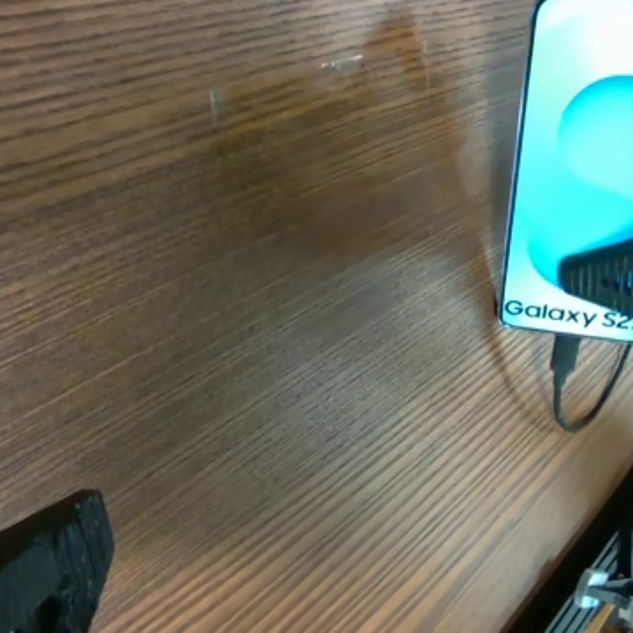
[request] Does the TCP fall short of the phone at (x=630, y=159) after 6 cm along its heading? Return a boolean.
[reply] True
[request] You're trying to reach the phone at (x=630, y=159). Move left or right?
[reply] Right.
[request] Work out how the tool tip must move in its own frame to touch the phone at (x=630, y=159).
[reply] 8.8 cm to the right, then 3.3 cm up, then 14.5 cm forward.
